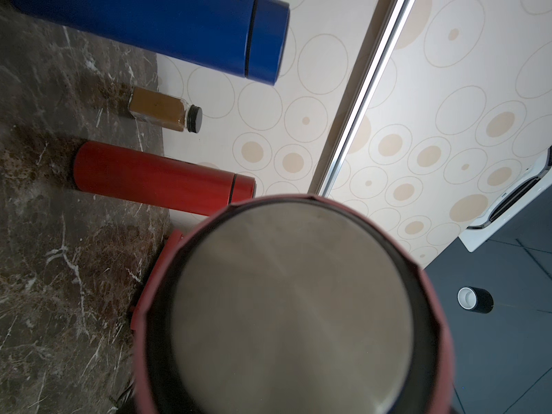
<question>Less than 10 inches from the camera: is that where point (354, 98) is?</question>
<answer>no</answer>
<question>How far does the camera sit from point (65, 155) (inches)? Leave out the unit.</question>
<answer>10.9</answer>
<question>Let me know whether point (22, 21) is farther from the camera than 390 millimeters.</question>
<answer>no</answer>
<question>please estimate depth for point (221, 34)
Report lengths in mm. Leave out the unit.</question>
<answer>192</answer>
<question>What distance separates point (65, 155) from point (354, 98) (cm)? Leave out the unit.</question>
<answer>49.7</answer>
